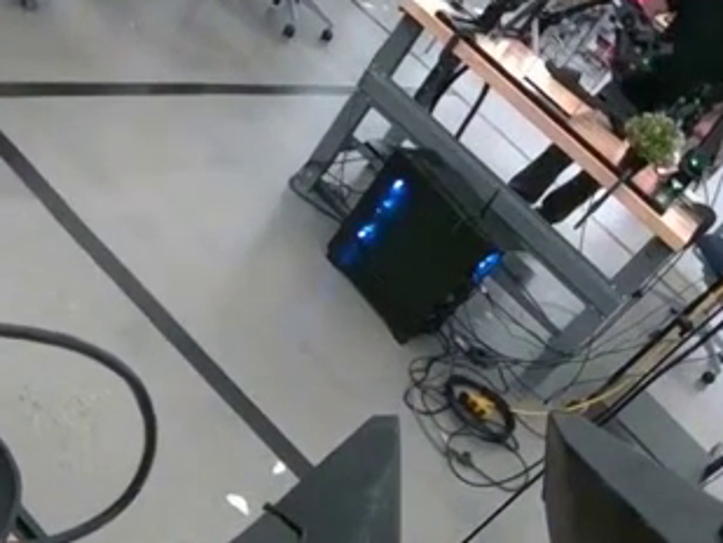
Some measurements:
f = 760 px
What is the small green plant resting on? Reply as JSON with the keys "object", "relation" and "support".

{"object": "small green plant", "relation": "on", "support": "table"}

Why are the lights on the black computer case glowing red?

They aren't red; they're glowing blue.

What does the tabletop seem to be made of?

Wood

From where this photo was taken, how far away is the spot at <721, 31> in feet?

8.9

